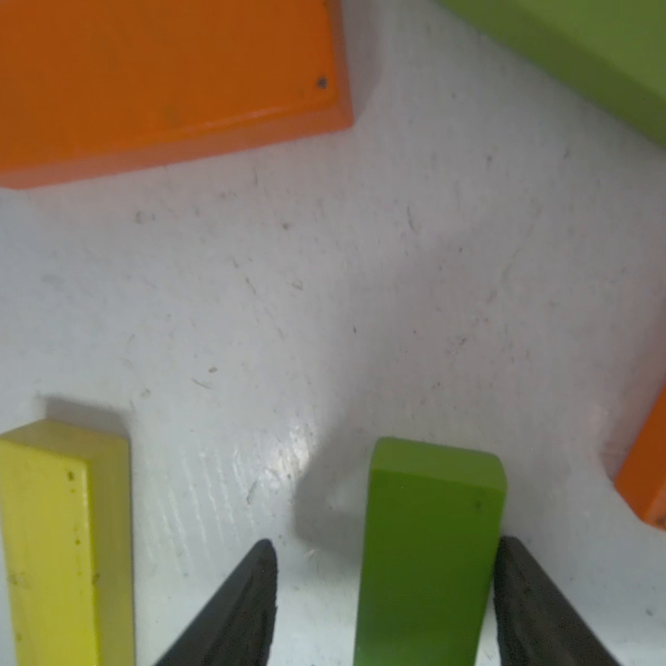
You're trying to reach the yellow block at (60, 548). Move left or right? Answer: For the yellow block at (60, 548), it's left.
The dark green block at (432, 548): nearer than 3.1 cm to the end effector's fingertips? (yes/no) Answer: Yes
